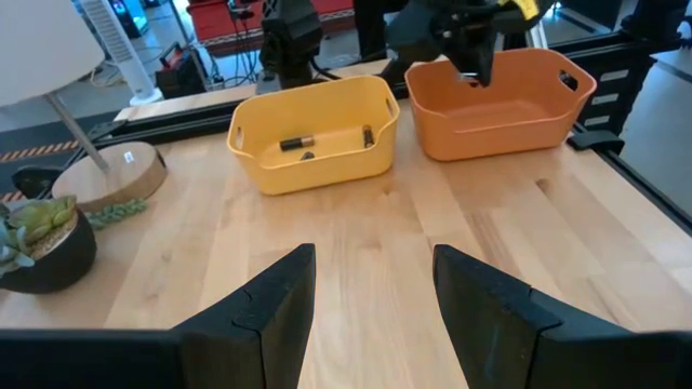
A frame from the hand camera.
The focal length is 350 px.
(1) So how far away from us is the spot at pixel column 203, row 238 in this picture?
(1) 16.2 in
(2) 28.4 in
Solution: 1
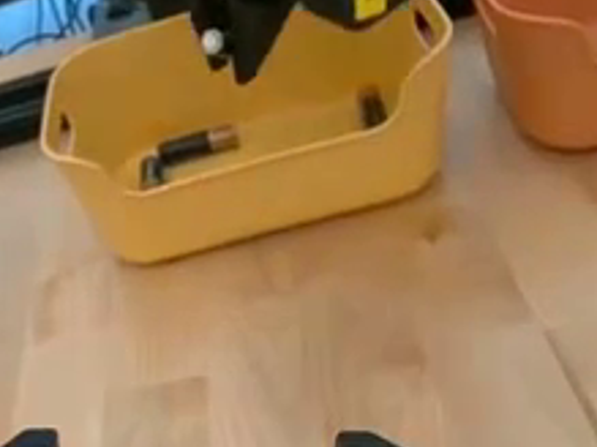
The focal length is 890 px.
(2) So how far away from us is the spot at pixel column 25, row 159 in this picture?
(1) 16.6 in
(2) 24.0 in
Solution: 2
